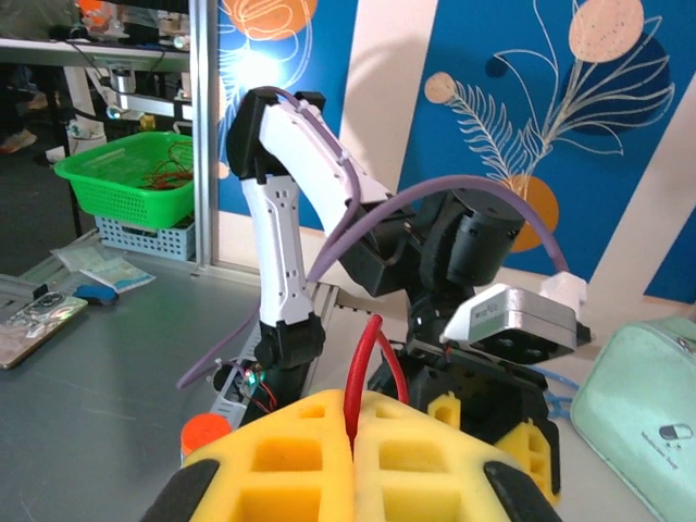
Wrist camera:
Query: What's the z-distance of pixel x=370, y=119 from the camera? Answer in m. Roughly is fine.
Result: Its depth is about 0.76 m.
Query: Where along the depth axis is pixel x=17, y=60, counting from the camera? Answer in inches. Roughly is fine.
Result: Its depth is about 31 in.
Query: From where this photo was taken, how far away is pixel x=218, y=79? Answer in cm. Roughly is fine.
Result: 77 cm.
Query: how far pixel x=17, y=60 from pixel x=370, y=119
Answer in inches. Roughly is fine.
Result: Somewhere around 27 in.
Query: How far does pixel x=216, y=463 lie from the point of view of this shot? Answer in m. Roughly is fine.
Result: I'd estimate 0.06 m.
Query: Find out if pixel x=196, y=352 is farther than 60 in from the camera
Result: no
